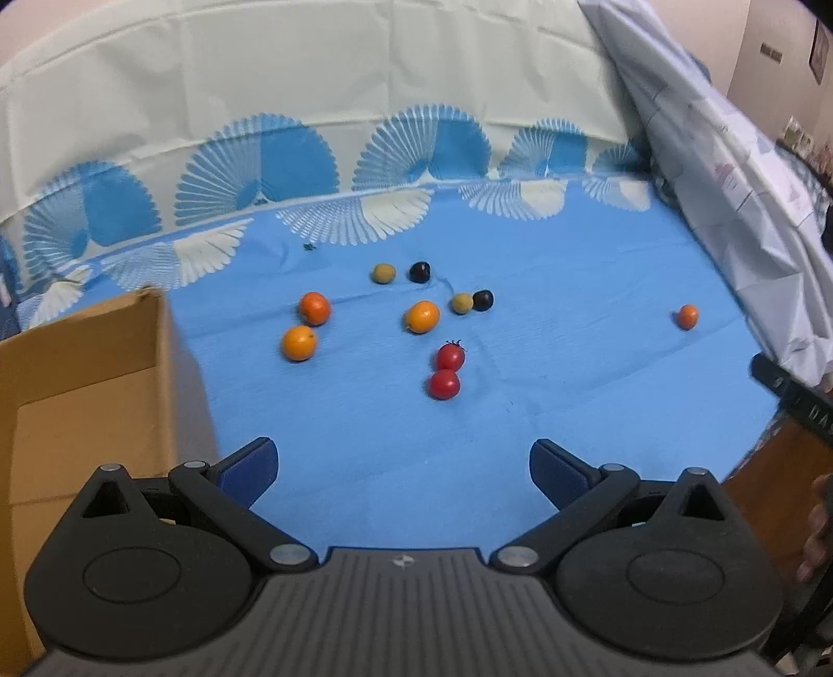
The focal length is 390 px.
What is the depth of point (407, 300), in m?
0.483
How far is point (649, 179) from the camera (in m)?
0.789
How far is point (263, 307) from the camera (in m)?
0.460
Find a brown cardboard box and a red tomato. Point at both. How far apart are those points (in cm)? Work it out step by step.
Brown cardboard box: at (105, 384), depth ≈ 33.8 cm
Red tomato: at (443, 384), depth ≈ 39.5 cm
Gap in the image plane ≈ 37.7 cm
Depth gap = 39.5 − 33.8 = 5.7 cm
Total distance = √(gap in the image plane² + depth gap²) = √(37.7² + 5.7²) = 38.1 cm
